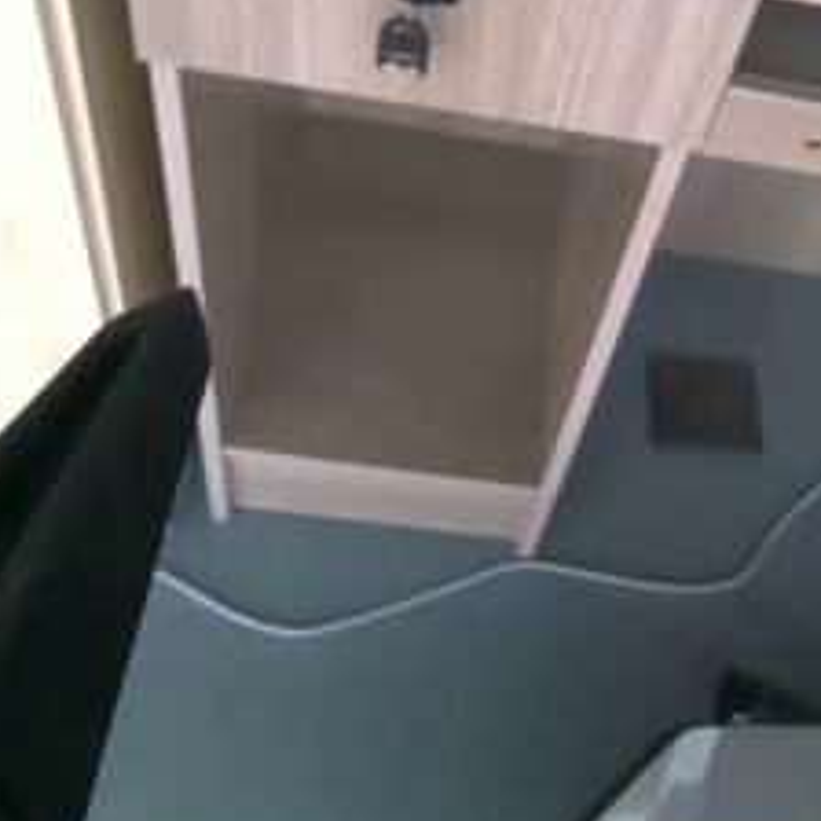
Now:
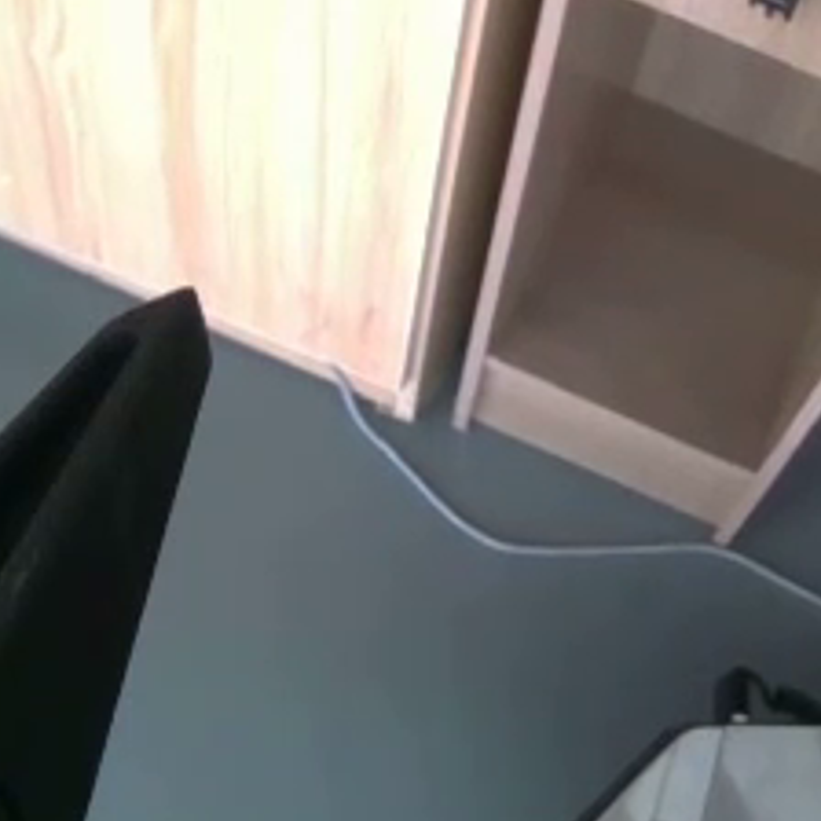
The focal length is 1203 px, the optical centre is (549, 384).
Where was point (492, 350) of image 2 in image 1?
[228, 440]
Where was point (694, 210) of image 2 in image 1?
[405, 221]
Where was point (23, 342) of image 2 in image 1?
out of view
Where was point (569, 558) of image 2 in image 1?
[374, 624]
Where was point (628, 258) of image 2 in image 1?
[349, 294]
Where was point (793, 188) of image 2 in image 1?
[501, 169]
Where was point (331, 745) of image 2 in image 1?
out of view
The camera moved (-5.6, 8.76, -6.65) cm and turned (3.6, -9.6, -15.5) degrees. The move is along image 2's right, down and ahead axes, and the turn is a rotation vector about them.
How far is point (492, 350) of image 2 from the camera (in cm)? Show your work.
In image 1: (228, 440)
Lens distortion: small
With the camera's turn undone = (228, 440) rotated by (-3.6, 9.6, 15.5) degrees = (421, 454)
Disparity in y = 454 − 350 = 104 px
Pixels from centre = 454 − 384 = 70 px
Depth = (focal length × move down − pixels from centre × move ahead) / disparity = (1203 × 8.76 − 70 × (-6.65)) / 104 = (10538.28 − (-465.5)) / 104 = 11003.78 / 104 = 105.8 cm
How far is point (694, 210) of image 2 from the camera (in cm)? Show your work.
In image 1: (405, 221)
Lens distortion: small
With the camera's turn undone = (405, 221) rotated by (-3.6, 9.6, 15.5) degrees = (643, 292)
Disparity in y = 292 − 210 = 82 px
Pixels from centre = 292 − 384 = -92 px
Depth = (focal length × move down − pixels from centre × move ahead) / disparity = (1203 × 8.76 − (-92) × (-6.65)) / 82 = (10538.28 − 611.8) / 82 = 9926.48 / 82 = 121.1 cm
